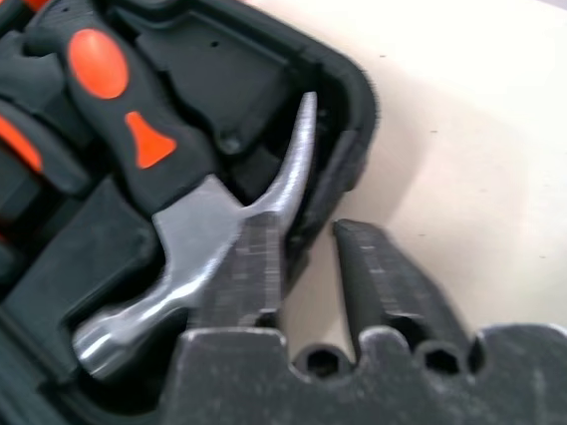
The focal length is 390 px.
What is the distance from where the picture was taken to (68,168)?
135 mm

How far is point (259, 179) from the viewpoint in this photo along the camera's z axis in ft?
0.424

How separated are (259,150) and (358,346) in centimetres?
8.3

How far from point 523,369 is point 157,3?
0.163 m

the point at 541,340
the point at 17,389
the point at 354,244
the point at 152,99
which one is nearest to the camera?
the point at 541,340

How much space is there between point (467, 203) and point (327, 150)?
0.161 ft

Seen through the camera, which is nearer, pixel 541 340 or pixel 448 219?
pixel 541 340

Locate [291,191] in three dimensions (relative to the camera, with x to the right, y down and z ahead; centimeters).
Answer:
(0.2, -0.7, 11.7)

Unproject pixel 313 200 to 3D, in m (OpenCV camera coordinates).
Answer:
(0.009, -0.004, 0.116)

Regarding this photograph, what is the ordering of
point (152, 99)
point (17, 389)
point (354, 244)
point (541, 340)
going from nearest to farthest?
point (541, 340) < point (354, 244) < point (17, 389) < point (152, 99)

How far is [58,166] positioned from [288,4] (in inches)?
4.45

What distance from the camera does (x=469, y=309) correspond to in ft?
0.387

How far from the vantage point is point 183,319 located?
0.114 metres

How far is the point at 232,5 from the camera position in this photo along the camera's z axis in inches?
5.74

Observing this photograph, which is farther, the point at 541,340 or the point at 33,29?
the point at 33,29

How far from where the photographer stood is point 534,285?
117mm

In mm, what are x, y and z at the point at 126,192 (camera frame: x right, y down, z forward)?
(-53, -7, 132)

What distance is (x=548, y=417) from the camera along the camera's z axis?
4.6cm

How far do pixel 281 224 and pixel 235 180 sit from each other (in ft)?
0.089

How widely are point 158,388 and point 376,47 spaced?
142 millimetres

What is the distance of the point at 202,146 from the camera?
0.132 m

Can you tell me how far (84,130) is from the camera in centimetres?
14.6

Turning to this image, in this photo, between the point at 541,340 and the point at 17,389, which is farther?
the point at 17,389
